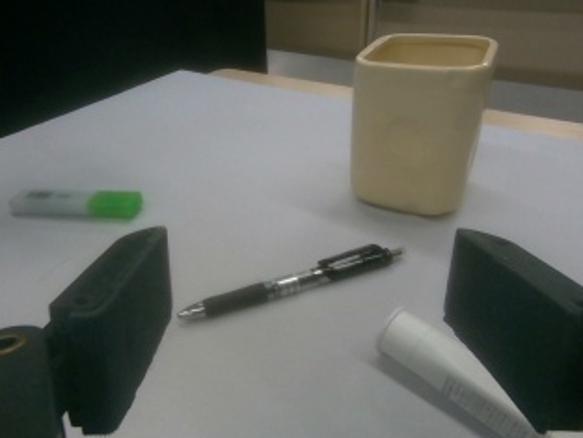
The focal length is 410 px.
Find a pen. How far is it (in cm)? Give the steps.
Position in the image: (366, 258)
Opposite edges: (180, 317), (400, 248)
Apparent size = sqrt((400 - 180)^2 + (317 - 248)^2) = 231 px
True size ≈ 14.6 cm
Depth = focal length * true size / apparent size = 410 * 14.6 / 231 = 25.9 cm
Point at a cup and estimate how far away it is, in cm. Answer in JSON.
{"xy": [423, 73], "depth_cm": 24.1}
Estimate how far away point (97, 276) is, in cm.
7.3
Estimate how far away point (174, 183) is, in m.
0.375
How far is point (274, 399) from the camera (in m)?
0.198
